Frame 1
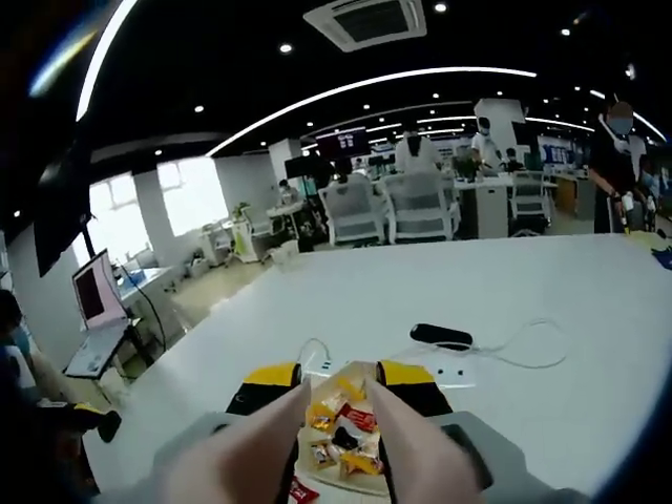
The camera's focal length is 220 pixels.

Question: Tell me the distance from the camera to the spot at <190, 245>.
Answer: ~415.8 centimeters.

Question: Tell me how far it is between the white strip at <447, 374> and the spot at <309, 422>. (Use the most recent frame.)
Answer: ~21.9 centimeters.

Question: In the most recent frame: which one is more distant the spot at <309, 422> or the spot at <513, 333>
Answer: The spot at <513, 333>.

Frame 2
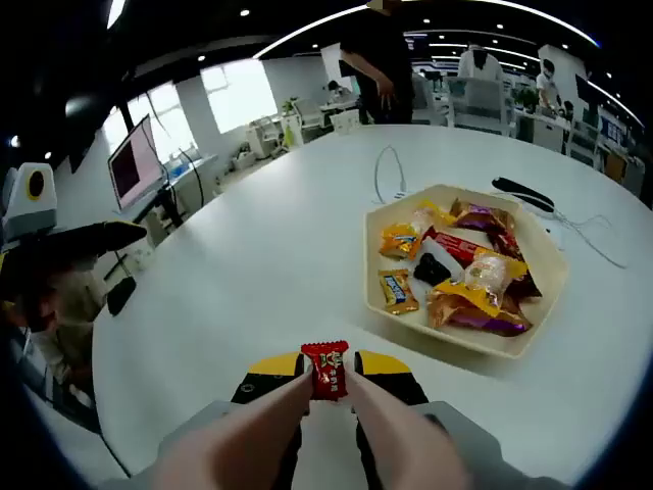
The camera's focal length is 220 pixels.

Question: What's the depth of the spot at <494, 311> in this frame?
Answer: ~10.4 centimeters.

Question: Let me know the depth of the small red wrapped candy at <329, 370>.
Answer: ~11.5 centimeters.

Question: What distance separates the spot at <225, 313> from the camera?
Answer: ~21.1 centimeters.

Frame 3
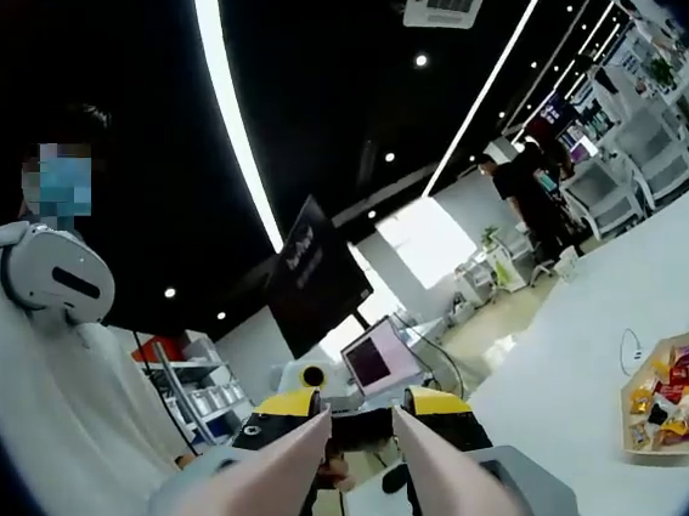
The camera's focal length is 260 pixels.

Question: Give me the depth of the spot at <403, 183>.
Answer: ~452.8 centimeters.

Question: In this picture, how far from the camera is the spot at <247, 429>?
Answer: ~6.8 centimeters.

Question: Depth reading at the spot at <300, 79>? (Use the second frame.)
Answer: ~447.1 centimeters.

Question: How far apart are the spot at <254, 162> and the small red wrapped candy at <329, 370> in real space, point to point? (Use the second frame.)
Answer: ~472.5 centimeters.

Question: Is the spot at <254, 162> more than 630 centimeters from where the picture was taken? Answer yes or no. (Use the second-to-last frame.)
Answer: No.

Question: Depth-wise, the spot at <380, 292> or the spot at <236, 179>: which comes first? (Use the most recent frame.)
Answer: The spot at <236, 179>.

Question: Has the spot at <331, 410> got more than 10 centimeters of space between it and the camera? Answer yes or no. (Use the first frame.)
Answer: Yes.

